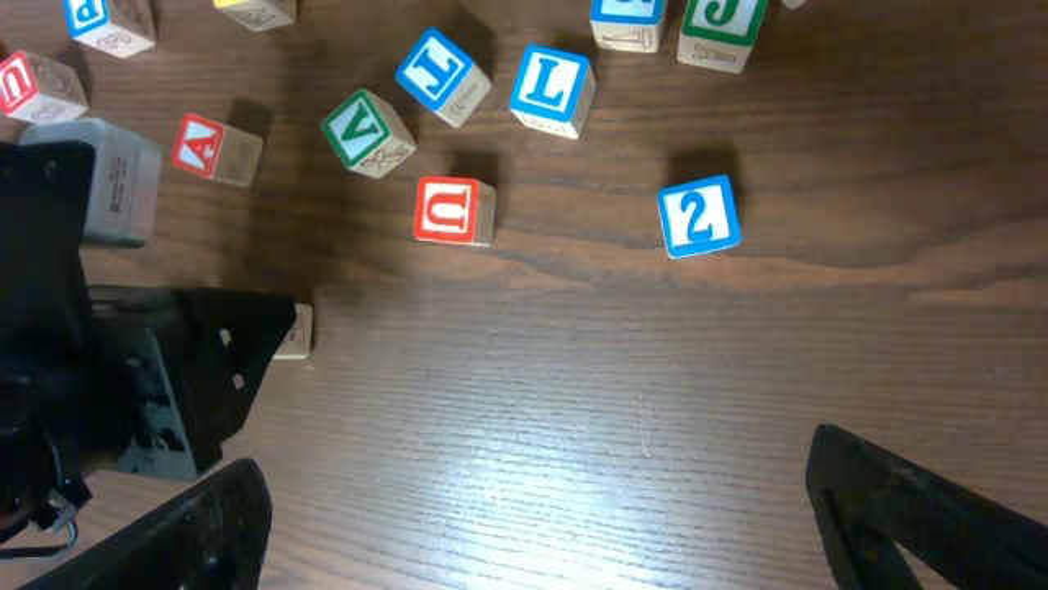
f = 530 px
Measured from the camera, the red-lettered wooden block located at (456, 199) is 0.248 metres away.
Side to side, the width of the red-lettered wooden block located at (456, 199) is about 0.037 metres.
